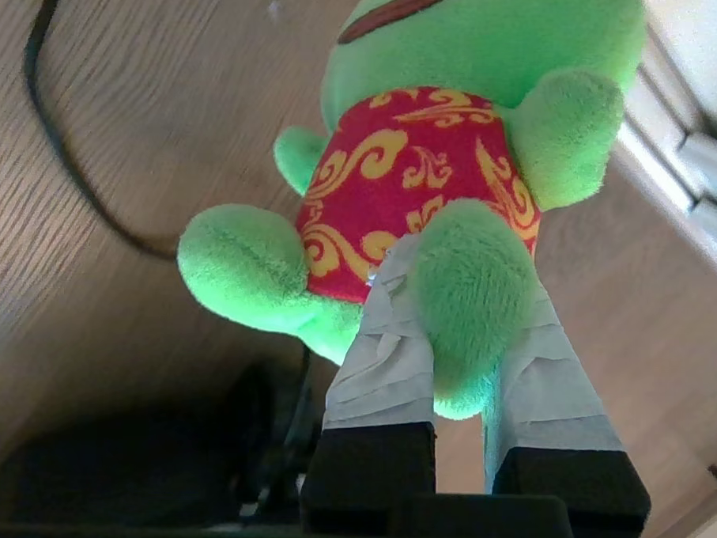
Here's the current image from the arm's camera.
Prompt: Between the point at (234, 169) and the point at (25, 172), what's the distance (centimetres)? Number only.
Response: 17.4

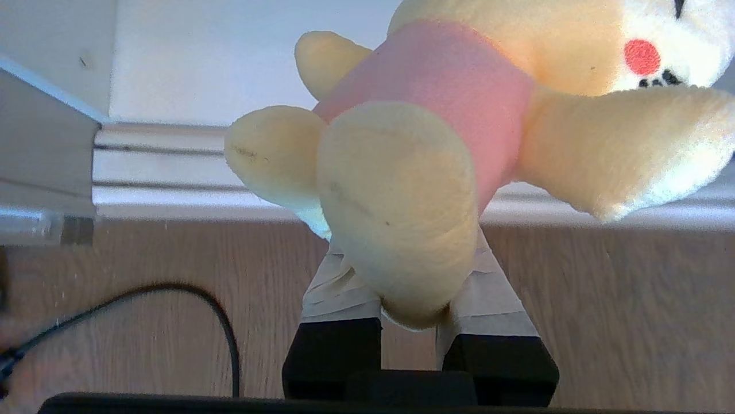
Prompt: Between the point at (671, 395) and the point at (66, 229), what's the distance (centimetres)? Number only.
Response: 85.9

